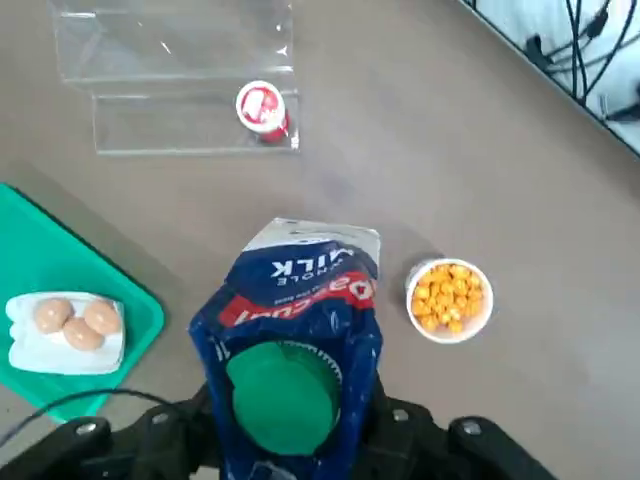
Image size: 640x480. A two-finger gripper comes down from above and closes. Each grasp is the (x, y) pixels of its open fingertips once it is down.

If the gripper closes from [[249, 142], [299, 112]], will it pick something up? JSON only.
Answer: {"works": true}

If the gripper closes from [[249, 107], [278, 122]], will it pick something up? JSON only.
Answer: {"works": false, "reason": "too_narrow"}

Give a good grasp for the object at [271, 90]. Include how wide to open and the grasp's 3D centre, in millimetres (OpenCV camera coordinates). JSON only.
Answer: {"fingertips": [[243, 133], [287, 90]], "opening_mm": 76, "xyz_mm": [-72, -164, 479]}

